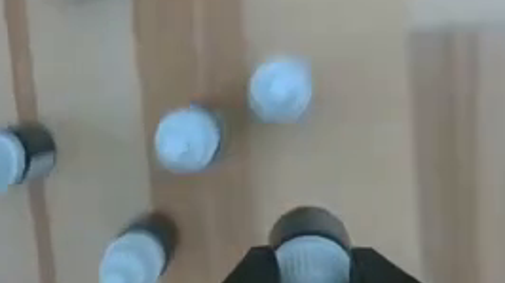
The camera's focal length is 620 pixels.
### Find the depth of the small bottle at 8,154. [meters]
0.182 meters from the camera.

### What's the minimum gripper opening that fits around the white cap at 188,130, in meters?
Maybe 0.019 meters.

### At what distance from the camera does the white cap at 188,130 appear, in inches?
Close to 6.6 inches.

